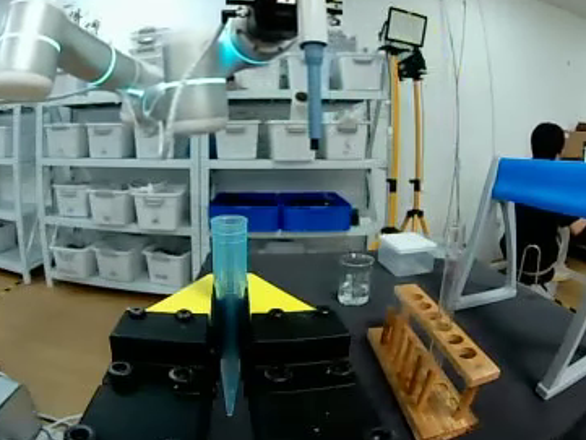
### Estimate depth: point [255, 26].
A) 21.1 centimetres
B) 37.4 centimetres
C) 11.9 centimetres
B

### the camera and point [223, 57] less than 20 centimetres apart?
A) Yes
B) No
B

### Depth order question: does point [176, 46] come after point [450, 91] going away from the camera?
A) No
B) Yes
A

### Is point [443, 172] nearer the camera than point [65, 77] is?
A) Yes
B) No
B

